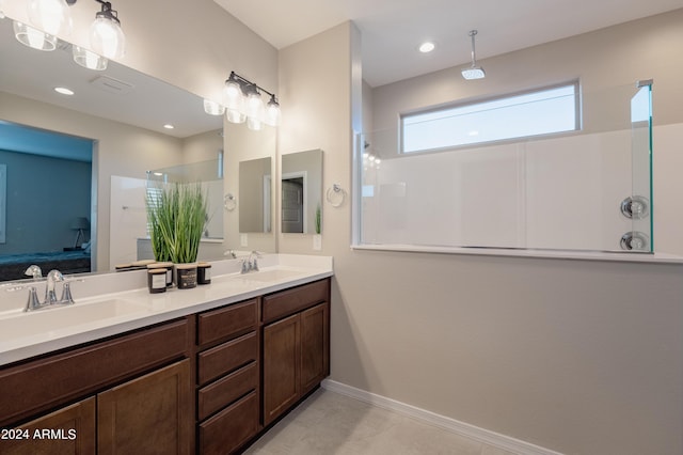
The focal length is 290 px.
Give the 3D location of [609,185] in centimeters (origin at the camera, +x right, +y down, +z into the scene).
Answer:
(163, -26, 179)

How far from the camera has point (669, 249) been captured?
6.81 feet

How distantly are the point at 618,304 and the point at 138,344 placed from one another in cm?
215

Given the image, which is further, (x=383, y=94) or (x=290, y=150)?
(x=383, y=94)

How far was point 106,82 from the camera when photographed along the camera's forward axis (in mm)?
1517

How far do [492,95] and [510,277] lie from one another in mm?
1979

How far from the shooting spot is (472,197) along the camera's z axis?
232 centimetres

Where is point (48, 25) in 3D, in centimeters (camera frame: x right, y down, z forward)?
(-126, -87, 127)

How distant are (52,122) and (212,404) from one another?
4.94 ft

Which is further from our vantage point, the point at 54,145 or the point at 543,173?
the point at 543,173

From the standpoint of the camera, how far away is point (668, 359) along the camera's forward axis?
1.38 m

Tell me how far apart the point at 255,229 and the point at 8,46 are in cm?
157

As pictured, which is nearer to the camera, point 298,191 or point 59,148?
point 59,148

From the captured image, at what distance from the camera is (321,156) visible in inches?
91.7

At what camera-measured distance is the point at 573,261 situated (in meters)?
1.54

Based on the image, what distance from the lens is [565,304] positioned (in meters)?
1.56

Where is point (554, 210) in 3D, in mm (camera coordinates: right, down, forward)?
(1492, -116, 2061)

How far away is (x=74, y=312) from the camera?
4.14 feet

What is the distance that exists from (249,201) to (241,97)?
2.55ft

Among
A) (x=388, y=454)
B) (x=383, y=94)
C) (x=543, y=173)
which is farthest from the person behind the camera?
(x=383, y=94)

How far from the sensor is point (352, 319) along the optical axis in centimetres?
219

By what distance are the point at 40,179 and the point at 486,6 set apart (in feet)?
9.35

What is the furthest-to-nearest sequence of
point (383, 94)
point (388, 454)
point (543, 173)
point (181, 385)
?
point (383, 94) > point (543, 173) > point (388, 454) > point (181, 385)
